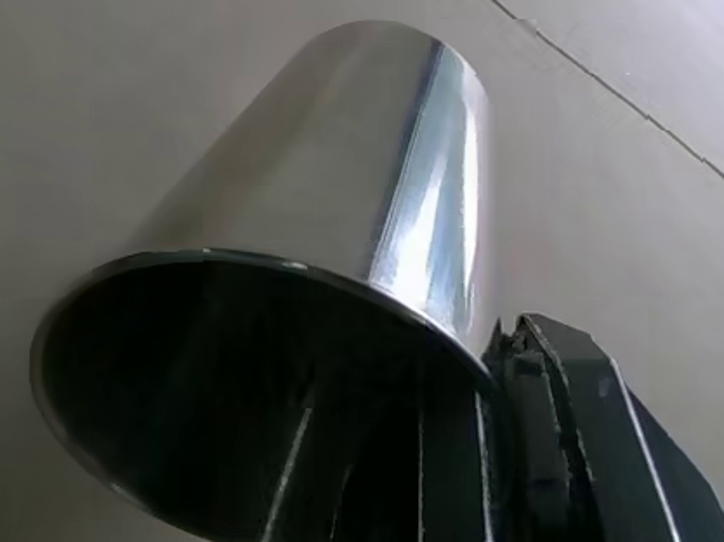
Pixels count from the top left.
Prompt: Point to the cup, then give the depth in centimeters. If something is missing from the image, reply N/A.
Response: (302, 271), 7 centimeters

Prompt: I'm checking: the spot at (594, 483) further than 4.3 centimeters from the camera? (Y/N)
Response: Y

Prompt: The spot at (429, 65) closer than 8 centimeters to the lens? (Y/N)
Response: N

